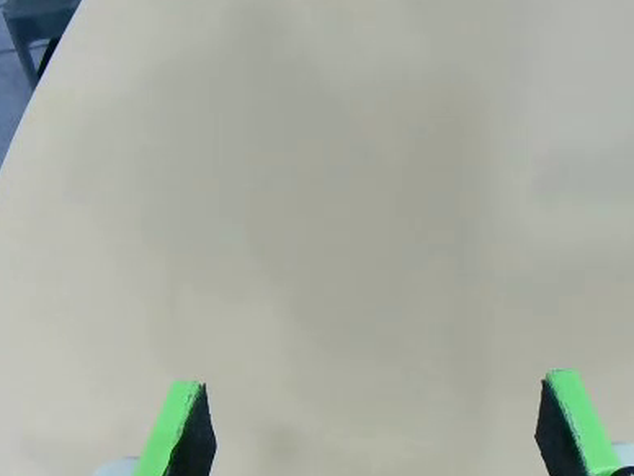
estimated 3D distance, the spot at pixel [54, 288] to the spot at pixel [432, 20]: 375 millimetres
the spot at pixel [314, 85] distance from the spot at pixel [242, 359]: 222 millimetres
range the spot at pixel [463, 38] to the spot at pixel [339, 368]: 296 millimetres
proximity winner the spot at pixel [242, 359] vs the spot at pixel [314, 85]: The spot at pixel [242, 359]
